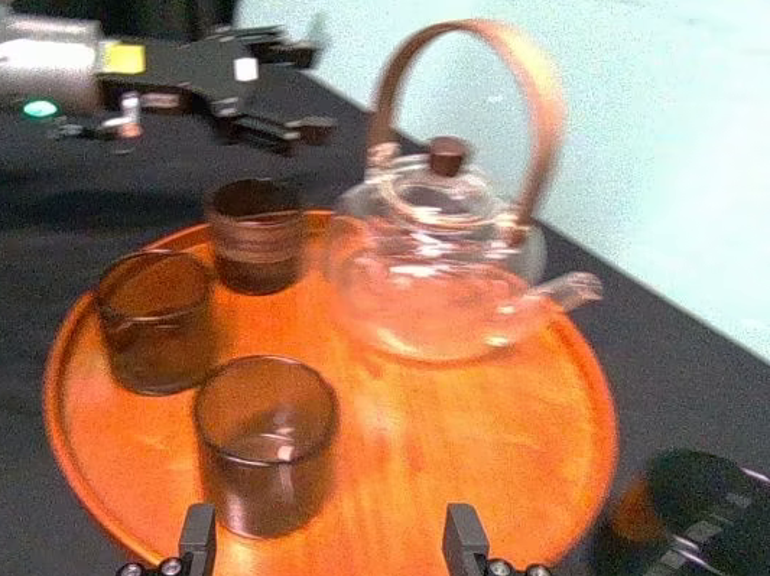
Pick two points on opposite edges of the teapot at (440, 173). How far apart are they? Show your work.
Real size ~ 19.1 cm
Edges: (413, 35), (478, 356)
Apparent size = sqrt((478 - 413)**2 + (356 - 35)**2) = 328 px
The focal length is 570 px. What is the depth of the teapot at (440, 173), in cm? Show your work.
Distance = focal length * real size / apparent size = 570 * 19.1 / 328 = 33.2 cm
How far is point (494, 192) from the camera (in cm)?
35.0
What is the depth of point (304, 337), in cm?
38.3
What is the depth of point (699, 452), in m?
0.26
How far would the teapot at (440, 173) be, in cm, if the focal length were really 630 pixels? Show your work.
Distance = focal length * real size / apparent size = 630 * 19.1 / 328 = 36.7 cm
